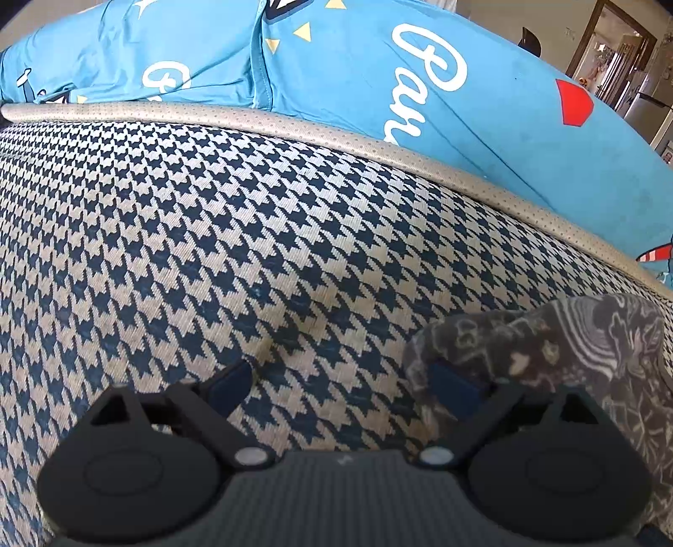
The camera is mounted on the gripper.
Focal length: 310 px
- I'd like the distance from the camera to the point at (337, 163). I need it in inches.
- About 10.6 in.
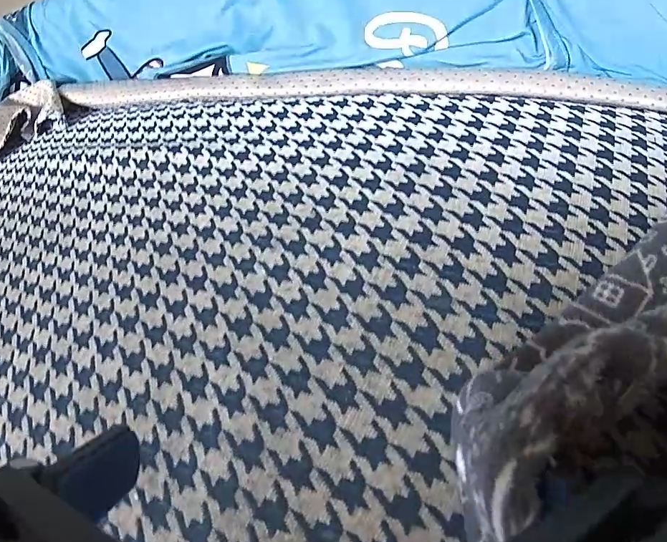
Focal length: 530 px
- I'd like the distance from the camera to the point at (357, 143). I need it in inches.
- About 15.8 in.
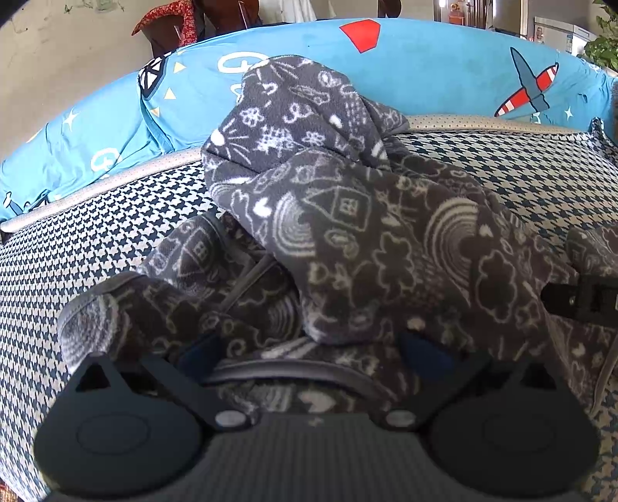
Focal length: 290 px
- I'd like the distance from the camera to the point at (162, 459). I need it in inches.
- About 1.6 in.
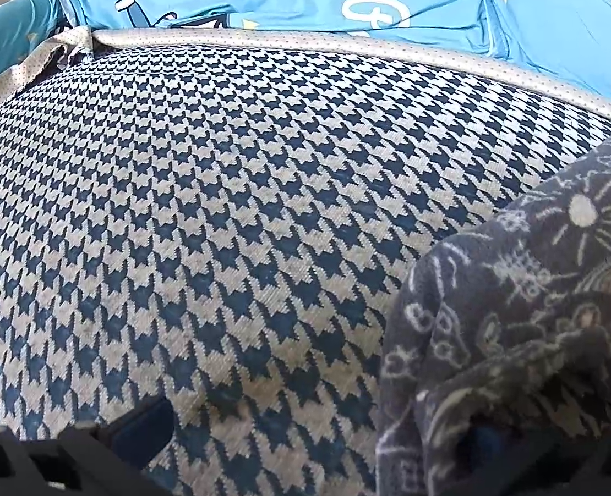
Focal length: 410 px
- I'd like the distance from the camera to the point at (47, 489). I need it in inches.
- About 2.2 in.
